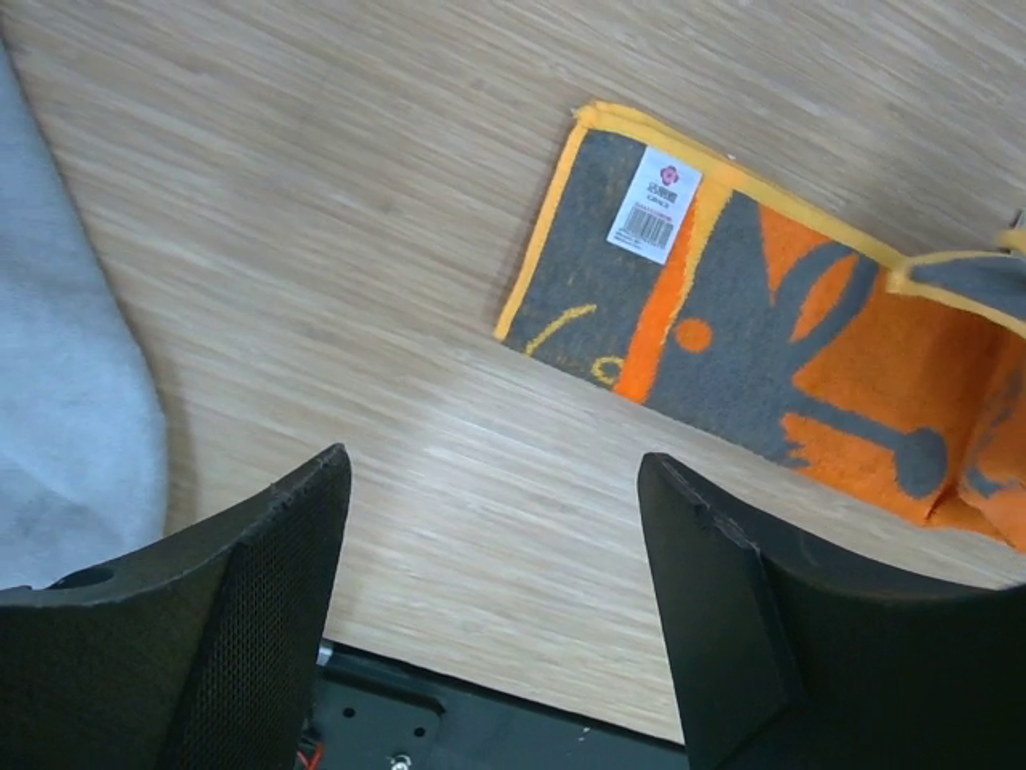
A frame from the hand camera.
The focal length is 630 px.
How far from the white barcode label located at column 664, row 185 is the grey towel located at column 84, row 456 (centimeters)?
roughly 29.5 centimeters
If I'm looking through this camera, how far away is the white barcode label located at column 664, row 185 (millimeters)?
Estimated at 300 millimeters.
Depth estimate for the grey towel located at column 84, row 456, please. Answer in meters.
The grey towel located at column 84, row 456 sits about 0.280 meters away.
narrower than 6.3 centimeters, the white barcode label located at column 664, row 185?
Yes.
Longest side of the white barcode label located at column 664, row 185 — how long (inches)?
Approximately 1.9 inches.
